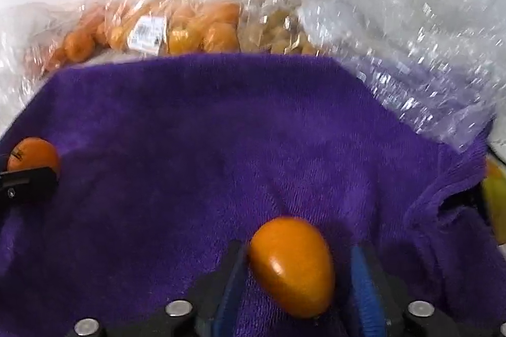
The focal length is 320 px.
An arm moving in from the image's left side grabs the first object it reaches horizontally. Which is it, the smooth orange egg-shaped fruit @ (293, 266) or the mandarin @ (33, 154)?
(A) the mandarin
(B) the smooth orange egg-shaped fruit
(A) the mandarin
To group a napkin with the mandarin @ (33, 154), which side of the photo, right or left, should it be placed on?
(A) right
(B) left
(B) left
